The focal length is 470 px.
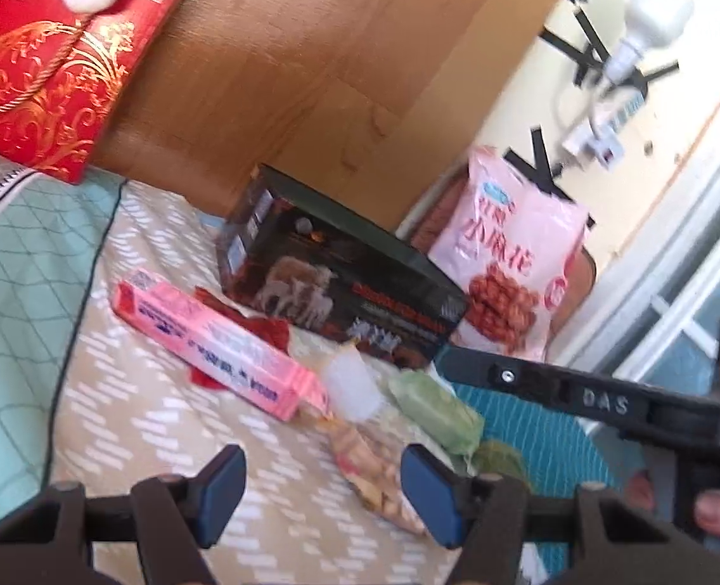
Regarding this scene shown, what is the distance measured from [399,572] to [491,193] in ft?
1.474

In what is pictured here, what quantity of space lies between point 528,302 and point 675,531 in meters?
0.502

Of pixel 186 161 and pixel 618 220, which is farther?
pixel 618 220

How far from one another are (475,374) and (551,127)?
0.503m

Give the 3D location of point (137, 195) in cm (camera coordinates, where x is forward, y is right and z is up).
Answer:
(37.4, -19.1, 8.9)

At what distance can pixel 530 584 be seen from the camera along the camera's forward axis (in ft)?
0.808

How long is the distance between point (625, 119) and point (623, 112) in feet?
0.057

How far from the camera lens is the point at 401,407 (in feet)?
1.123

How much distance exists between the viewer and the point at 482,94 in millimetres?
512

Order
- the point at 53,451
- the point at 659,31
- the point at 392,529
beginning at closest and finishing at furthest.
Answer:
the point at 53,451 < the point at 392,529 < the point at 659,31

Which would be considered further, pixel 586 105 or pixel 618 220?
pixel 618 220

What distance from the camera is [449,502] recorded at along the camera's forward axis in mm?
100

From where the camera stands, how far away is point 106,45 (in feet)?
0.967

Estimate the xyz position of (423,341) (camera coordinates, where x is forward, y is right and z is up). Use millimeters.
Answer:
(412, 56, -42)

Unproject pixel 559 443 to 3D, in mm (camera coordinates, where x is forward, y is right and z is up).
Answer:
(499, 236, -170)

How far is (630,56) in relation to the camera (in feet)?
1.469

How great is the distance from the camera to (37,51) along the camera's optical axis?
270mm

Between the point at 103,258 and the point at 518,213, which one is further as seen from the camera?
the point at 518,213

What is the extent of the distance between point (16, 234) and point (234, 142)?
0.291 m

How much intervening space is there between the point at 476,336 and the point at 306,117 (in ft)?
1.031

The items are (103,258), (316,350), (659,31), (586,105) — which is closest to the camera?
(103,258)

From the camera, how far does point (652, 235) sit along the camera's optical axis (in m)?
0.728

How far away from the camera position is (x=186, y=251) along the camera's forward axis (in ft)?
1.147
